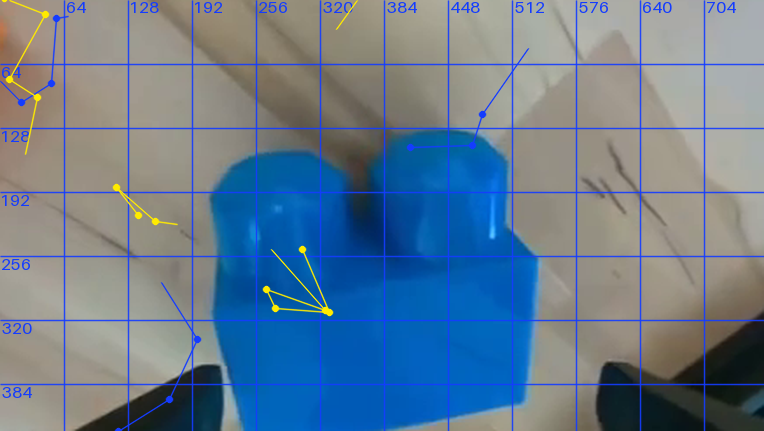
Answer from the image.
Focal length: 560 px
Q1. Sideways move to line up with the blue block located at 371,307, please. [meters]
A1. Left by 0.009 m.

